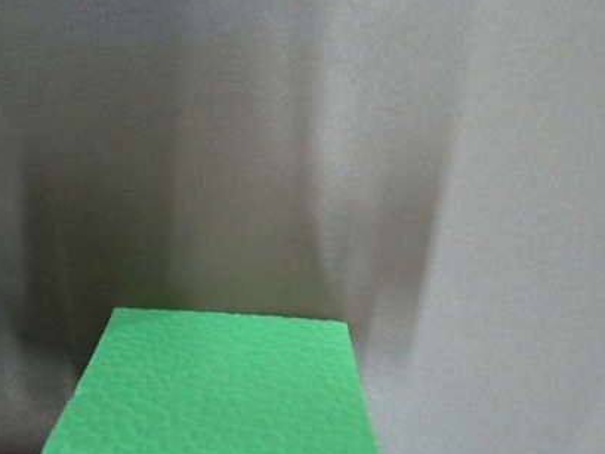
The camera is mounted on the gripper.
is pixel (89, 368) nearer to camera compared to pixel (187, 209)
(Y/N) Y
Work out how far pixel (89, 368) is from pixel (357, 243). ~7.0 cm
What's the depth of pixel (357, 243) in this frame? ~14.6 cm
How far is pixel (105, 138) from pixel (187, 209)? ~2.5 cm
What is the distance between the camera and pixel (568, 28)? ~13.5 cm
